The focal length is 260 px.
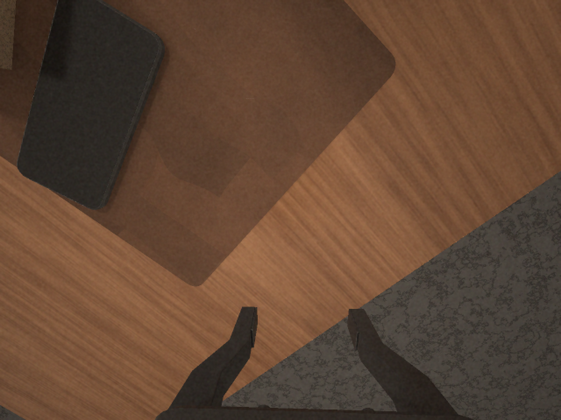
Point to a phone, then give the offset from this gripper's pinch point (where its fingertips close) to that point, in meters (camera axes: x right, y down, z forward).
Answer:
[88, 100], offset (-0.158, -0.148, 0.037)

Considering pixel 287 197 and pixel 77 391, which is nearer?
pixel 287 197

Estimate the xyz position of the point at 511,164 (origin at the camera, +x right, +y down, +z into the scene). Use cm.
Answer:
(19.2, -3.8, 21.7)

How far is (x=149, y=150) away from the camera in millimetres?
216

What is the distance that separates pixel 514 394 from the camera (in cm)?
154.5

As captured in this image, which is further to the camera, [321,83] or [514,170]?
[514,170]

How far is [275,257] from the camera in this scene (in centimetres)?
24.8

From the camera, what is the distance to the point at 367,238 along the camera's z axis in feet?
0.788

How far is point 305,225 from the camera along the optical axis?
0.777ft

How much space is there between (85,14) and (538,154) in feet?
1.175

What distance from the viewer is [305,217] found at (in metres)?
0.234

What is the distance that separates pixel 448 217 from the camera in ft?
0.764

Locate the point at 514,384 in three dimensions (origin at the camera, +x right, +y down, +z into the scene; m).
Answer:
(1.359, 1.017, 1.520)

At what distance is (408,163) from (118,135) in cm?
23.5

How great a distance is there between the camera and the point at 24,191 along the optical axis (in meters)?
0.229

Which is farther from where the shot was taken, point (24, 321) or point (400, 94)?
point (24, 321)

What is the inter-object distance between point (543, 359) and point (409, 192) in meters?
2.015

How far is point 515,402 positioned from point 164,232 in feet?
7.601
